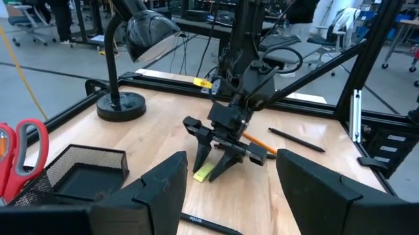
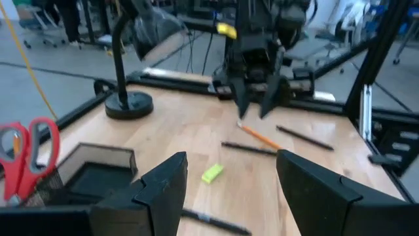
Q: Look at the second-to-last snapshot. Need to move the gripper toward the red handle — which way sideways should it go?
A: Left
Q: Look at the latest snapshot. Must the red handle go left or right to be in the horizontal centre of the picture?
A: Right
